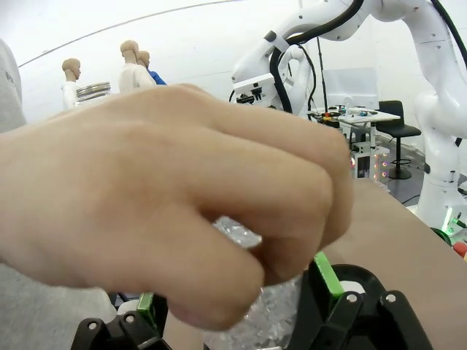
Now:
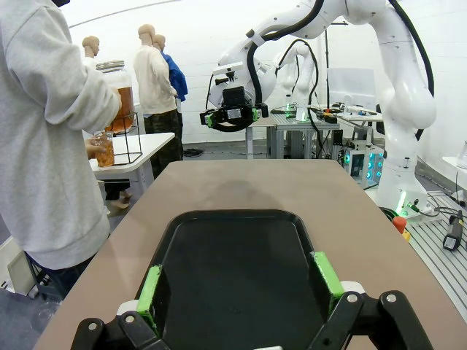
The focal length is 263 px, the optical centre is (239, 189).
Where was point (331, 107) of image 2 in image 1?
[329, 110]
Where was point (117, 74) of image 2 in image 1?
[103, 99]
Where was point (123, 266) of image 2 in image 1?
out of view
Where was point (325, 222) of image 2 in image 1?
[397, 271]
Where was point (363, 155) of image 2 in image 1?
[368, 157]
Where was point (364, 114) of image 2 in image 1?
[365, 115]
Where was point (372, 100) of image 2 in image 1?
[375, 99]
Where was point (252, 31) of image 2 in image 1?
[272, 34]
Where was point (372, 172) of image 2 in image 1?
[378, 173]
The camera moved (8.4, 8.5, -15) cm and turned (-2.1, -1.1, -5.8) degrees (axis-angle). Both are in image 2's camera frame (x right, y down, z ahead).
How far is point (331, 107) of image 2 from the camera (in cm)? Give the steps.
In image 1: (329, 110)
Lens distortion: too large to triangulate
Depth ≈ 278.1 cm
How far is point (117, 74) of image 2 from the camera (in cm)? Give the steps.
In image 1: (103, 99)
Lens distortion: too large to triangulate
Depth ≈ 79.1 cm
